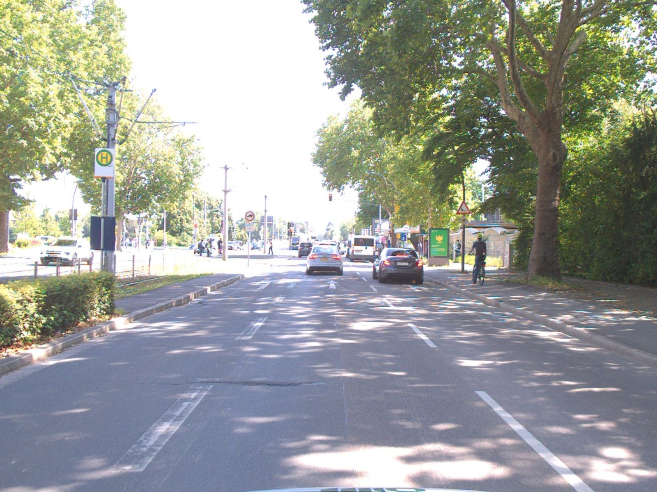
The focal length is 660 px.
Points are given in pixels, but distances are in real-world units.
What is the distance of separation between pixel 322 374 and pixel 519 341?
474 cm

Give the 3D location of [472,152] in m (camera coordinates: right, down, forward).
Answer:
(7.74, -4.81, 35.66)

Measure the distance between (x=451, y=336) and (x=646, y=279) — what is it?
13.9 m

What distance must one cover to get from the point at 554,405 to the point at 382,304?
1088 cm

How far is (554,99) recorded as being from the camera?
2261 cm

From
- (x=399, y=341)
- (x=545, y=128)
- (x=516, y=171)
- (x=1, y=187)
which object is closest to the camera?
(x=399, y=341)

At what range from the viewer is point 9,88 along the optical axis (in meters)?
41.5

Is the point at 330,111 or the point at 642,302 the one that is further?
the point at 330,111

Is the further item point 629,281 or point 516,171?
point 516,171

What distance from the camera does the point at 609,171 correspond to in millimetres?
24113

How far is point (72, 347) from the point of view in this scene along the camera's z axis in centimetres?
1018

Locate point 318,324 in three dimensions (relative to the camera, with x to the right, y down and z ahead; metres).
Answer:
(-0.19, 1.43, 12.65)

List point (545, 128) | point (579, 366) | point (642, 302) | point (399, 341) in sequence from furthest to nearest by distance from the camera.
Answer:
1. point (545, 128)
2. point (642, 302)
3. point (399, 341)
4. point (579, 366)

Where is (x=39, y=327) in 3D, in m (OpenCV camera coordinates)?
(-4.36, 1.18, 10.08)

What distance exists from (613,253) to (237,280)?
1519 cm

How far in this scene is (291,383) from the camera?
291 inches

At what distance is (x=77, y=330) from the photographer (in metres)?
11.2

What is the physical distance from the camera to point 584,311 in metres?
15.1

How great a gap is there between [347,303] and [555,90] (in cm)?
1082

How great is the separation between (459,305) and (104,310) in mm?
9397

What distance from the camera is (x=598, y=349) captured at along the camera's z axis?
10690 millimetres

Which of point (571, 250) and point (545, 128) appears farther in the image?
point (571, 250)

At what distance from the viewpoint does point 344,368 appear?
27.0 feet
